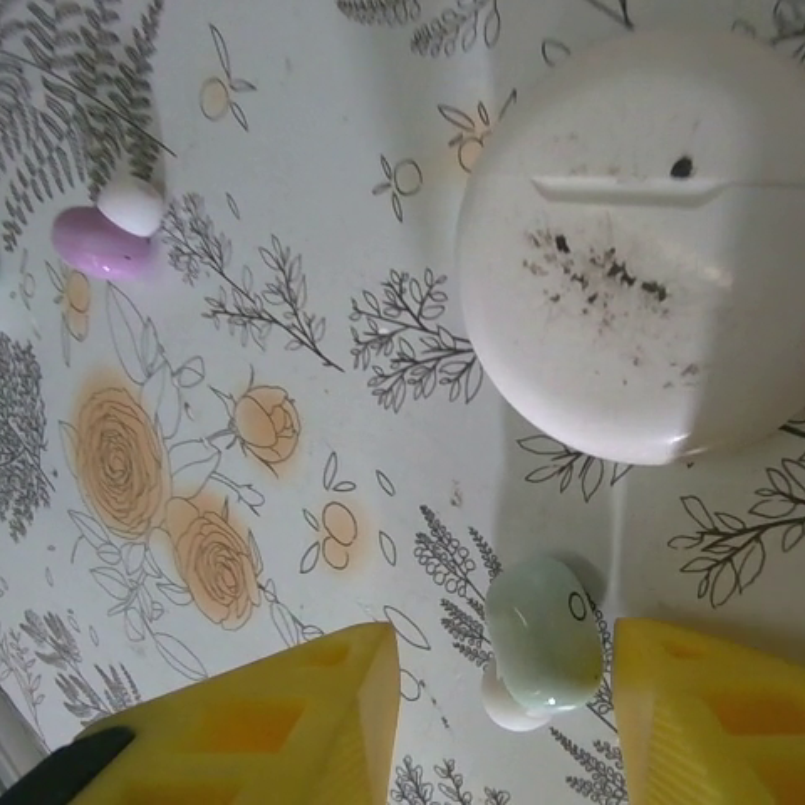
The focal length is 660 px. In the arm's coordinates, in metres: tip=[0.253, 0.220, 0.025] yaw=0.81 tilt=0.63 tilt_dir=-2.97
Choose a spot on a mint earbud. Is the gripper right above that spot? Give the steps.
Mint earbud: pixel (544, 634)
Going straight down, the gripper lands at: (510, 648)
Error right in the image ≈ 0.004 m
Error up in the image ≈ 0.003 m
Image right, in the arm's axes = (cos(yaw), sin(yaw)) = (cos(0.81), sin(0.81)) = (0.689, 0.724)
Image up, in the arm's axes = (-sin(yaw), cos(yaw)) = (-0.724, 0.689)
Move = error right · image right + error up · image up = 0.004 · (0.689, 0.724) + 0.003 · (-0.724, 0.689) = (0.001, 0.005) m
Target = tip + move = (0.253, 0.220) + (0.001, 0.005) = (0.254, 0.225) m
Distance to move = √(0.001² + 0.005²) = 0.005 m
Lined up (within 0.02 m)? 0.005 < 0.02, so yes
